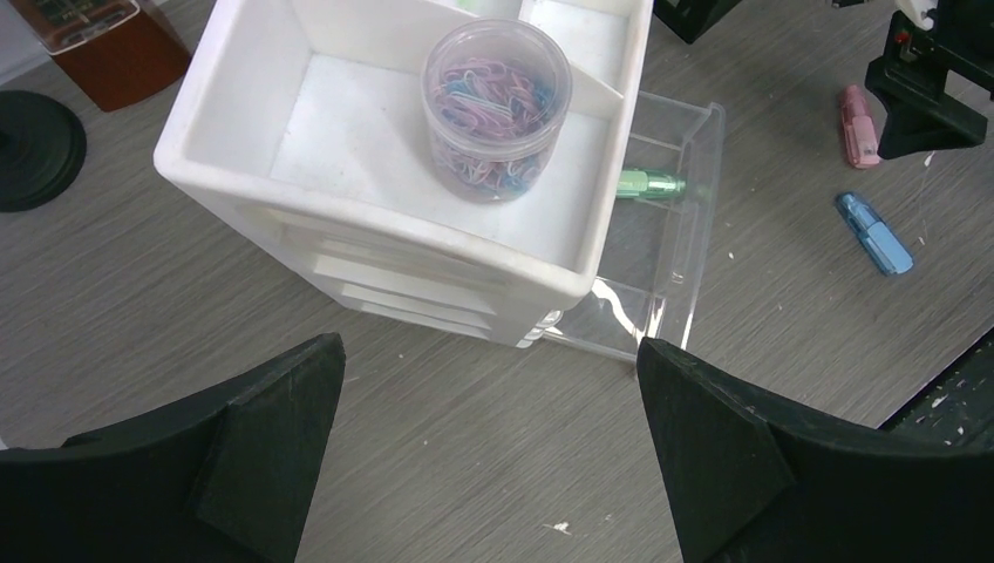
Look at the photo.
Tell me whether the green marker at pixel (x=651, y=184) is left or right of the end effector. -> right
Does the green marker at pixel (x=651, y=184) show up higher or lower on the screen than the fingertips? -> higher
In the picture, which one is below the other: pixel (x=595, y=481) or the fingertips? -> pixel (x=595, y=481)
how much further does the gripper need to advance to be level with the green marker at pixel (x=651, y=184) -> 10.7 in
